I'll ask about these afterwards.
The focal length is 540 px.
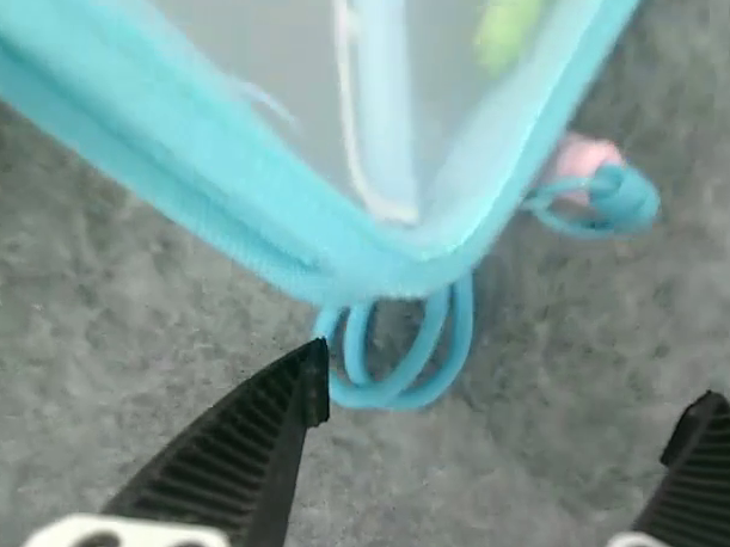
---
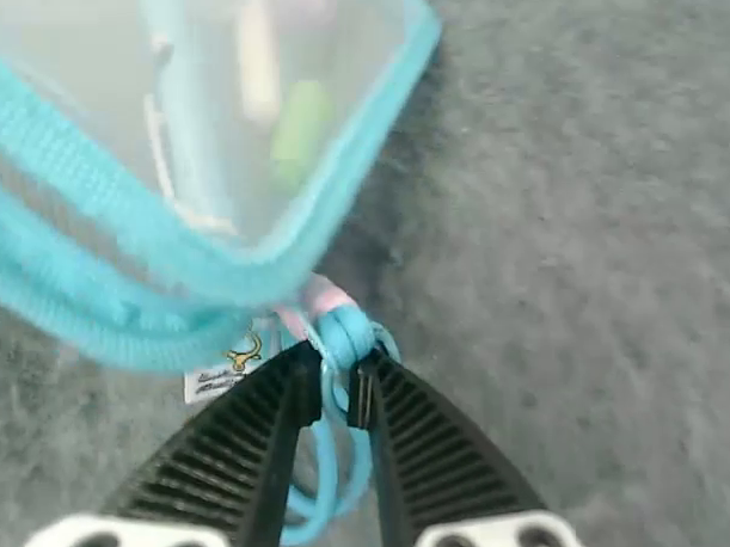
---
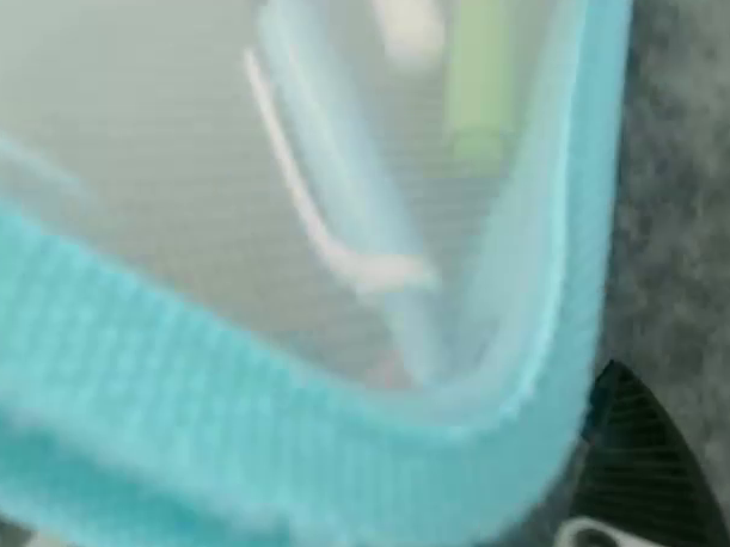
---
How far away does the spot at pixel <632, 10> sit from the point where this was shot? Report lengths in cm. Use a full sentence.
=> From the viewpoint of this photo, the spot at pixel <632, 10> is 14.8 cm away.
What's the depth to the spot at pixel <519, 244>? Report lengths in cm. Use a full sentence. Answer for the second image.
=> The z-distance from the camera to the spot at pixel <519, 244> is 22.0 cm.
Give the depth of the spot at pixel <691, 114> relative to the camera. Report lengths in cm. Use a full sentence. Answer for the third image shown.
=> Measured from the camera, the spot at pixel <691, 114> is 14.1 cm away.
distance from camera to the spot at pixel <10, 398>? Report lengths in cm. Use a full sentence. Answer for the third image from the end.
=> The spot at pixel <10, 398> appears at a camera distance of 15.9 cm.
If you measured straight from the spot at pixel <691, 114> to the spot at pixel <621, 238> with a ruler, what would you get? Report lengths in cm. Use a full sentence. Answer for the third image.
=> The Euclidean distance from the spot at pixel <691, 114> to the spot at pixel <621, 238> measures 3.9 cm.
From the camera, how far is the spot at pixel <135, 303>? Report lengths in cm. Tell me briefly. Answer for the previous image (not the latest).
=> The spot at pixel <135, 303> sits 12.5 cm from the camera.
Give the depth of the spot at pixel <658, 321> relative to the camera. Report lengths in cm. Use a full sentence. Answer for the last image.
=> In camera coordinates, the spot at pixel <658, 321> has a depth of 13.4 cm.
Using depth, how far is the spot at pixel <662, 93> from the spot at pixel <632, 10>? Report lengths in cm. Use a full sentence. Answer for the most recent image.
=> The spot at pixel <662, 93> and the spot at pixel <632, 10> are 2.6 cm apart.
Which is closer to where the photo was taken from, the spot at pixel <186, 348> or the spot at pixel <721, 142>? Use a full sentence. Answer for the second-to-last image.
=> Measured from the camera, the closer of the spot at pixel <186, 348> and the spot at pixel <721, 142> is the spot at pixel <186, 348>.
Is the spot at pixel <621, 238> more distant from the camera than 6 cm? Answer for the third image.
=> yes
